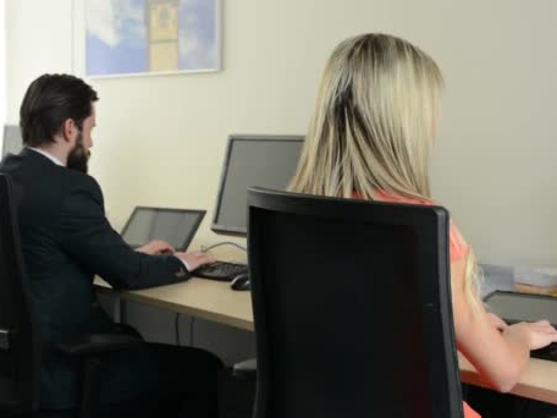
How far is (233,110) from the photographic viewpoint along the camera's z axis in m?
3.21

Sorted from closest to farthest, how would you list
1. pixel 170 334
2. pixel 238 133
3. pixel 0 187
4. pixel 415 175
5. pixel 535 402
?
pixel 415 175 → pixel 0 187 → pixel 535 402 → pixel 238 133 → pixel 170 334

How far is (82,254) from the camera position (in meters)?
2.27

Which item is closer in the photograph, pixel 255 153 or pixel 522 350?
pixel 522 350

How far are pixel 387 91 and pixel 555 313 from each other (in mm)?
860

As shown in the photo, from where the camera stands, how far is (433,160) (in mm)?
2640

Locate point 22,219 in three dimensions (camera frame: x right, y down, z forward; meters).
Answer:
(-0.66, 0.03, 2.22)

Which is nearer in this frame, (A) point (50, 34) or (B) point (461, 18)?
(B) point (461, 18)

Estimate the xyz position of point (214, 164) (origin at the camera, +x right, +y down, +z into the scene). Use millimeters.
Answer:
(-246, -171, 3310)

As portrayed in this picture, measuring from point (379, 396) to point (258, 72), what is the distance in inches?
79.0

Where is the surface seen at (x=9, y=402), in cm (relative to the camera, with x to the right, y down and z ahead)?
(-66, 48, 212)

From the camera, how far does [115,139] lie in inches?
148

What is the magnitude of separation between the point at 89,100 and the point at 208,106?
2.53 ft

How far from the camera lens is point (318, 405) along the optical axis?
4.51 ft

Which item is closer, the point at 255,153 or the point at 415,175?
the point at 415,175

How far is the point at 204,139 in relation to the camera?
3341 millimetres

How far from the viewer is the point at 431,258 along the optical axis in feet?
3.81

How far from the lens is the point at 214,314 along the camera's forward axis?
6.84ft

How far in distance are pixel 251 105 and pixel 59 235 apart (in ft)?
3.66

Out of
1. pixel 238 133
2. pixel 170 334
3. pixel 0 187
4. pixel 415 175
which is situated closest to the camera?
pixel 415 175

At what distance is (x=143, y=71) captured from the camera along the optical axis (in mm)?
3526

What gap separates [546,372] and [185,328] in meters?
2.14

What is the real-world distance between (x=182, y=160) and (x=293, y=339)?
2135 millimetres
